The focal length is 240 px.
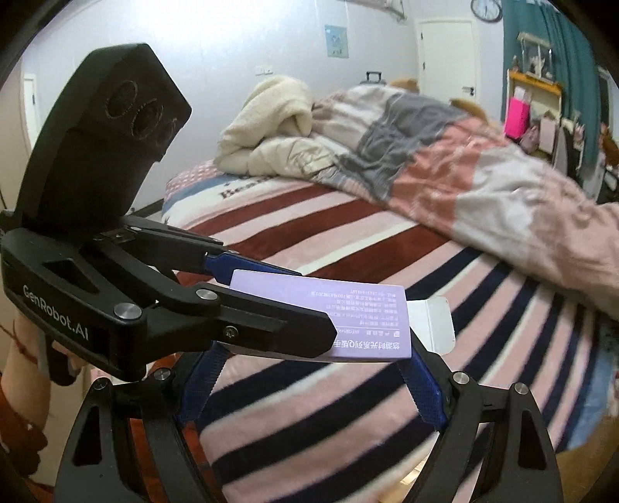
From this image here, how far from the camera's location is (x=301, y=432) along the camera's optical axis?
0.192 metres

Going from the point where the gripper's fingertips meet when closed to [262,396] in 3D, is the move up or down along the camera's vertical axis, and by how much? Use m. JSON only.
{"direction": "down", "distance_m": 0.103}

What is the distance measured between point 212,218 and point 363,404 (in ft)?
1.568

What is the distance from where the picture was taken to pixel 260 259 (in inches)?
15.39

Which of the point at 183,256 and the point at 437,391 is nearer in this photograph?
the point at 437,391

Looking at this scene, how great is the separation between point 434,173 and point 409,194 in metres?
0.072

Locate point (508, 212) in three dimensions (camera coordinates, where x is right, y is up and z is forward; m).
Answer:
(0.352, 0.091, 0.303)

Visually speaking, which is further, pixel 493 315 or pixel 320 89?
pixel 320 89

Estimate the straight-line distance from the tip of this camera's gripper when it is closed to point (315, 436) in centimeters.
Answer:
14.3

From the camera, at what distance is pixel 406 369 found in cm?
7.8

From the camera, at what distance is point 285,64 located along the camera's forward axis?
162.4 cm

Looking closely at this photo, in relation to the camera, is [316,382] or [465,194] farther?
[465,194]

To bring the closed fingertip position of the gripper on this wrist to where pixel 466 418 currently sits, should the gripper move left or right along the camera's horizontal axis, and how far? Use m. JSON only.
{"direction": "right", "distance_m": 0.042}

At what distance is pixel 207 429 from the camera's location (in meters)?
0.192

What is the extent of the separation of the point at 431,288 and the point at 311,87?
2.346 meters

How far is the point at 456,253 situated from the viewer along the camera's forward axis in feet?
1.216

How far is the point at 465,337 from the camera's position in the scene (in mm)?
247

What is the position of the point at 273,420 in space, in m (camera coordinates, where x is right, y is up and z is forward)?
(-0.036, -0.157, 0.201)

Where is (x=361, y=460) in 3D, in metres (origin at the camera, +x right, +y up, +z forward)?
(0.049, -0.185, 0.164)

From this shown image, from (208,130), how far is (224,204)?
1678 mm

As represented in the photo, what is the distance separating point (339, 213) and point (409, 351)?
43.1cm

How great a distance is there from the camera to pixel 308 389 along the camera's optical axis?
227mm

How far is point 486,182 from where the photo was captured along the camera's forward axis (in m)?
0.345

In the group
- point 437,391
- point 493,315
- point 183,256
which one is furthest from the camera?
point 493,315

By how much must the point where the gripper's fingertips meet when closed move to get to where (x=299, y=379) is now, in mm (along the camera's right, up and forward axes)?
(-11, -87, 106)

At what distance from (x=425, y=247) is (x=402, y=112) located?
405 mm

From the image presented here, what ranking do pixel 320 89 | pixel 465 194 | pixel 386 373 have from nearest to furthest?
pixel 386 373, pixel 465 194, pixel 320 89
